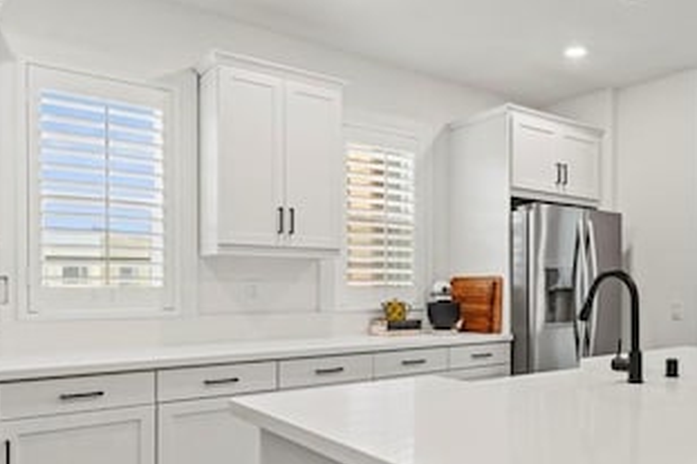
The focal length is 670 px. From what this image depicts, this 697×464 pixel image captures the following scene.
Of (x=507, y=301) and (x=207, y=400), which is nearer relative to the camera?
(x=207, y=400)

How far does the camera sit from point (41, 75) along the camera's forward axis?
352 centimetres

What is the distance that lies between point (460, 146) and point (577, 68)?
3.11 feet

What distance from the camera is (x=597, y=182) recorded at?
4662mm

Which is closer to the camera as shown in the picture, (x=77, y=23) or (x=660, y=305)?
(x=77, y=23)

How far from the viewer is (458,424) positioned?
1.44 metres

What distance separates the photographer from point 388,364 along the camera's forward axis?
11.7 feet

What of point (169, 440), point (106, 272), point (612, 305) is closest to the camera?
point (169, 440)

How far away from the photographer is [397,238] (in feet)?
14.8

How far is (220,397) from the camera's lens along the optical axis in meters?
3.14

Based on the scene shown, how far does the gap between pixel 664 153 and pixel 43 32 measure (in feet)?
11.9

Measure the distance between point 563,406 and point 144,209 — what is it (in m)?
2.63

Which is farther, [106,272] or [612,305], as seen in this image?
[612,305]

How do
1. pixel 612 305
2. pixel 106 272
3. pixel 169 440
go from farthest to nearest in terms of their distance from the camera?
1. pixel 612 305
2. pixel 106 272
3. pixel 169 440

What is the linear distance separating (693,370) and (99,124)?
2.98 meters

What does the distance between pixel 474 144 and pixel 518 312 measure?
3.97 ft

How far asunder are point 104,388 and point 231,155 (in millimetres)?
1309

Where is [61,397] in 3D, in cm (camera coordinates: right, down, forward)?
(-107, 66, 281)

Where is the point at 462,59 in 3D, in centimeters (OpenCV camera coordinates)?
(77, -111, 437)

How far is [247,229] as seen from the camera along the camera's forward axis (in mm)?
3638

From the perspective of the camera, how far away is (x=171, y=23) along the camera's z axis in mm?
3866

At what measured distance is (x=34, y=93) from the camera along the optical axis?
3.49m

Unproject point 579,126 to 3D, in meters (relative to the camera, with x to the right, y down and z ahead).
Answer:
(1.63, -0.74, 4.54)
